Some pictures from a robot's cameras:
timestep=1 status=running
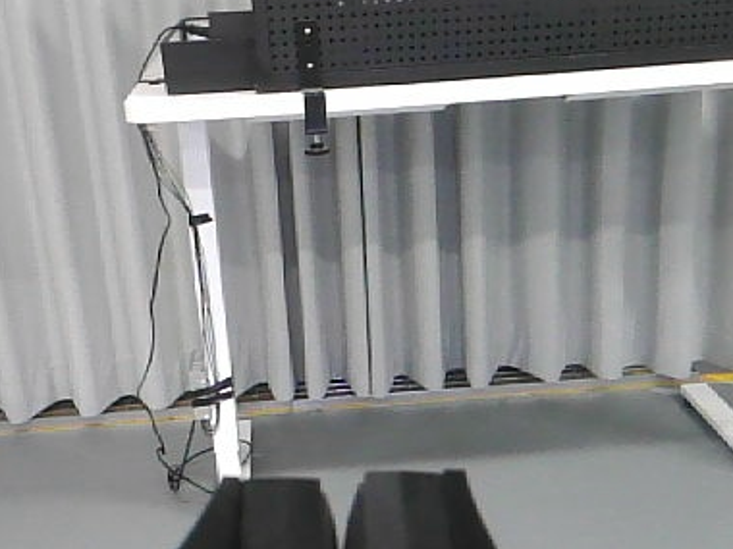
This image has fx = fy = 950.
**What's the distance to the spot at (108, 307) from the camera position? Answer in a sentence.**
It's 7.1 feet away.

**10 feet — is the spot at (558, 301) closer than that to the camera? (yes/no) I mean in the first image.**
yes

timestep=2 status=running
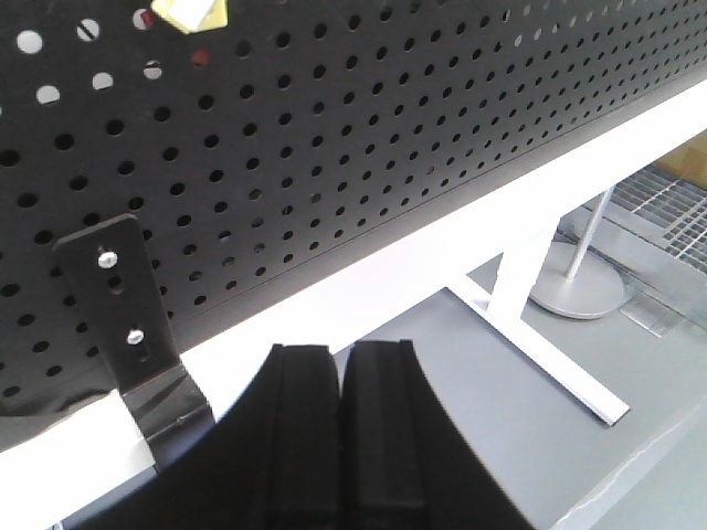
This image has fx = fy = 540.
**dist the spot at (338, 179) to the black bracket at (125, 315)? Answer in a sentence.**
It's about 0.4 feet.

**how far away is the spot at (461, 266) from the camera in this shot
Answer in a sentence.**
The camera is 1.1 feet from the spot at (461, 266).

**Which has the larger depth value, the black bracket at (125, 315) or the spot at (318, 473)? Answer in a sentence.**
The black bracket at (125, 315) lies farther out.

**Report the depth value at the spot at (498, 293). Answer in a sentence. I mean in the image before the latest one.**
Its depth is about 7.3 feet.

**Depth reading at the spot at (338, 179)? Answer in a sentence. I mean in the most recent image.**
Its depth is about 0.9 feet.

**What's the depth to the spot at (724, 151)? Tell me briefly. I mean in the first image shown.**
7.0 feet from the camera.

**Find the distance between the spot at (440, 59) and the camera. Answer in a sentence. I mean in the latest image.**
It's about 0.8 feet away.

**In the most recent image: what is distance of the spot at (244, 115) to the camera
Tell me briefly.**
Close to 0.7 feet.

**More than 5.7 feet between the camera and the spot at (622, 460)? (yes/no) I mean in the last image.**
no

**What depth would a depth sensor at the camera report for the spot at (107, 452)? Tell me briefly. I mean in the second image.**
Roughly 0.8 feet from the viewpoint.

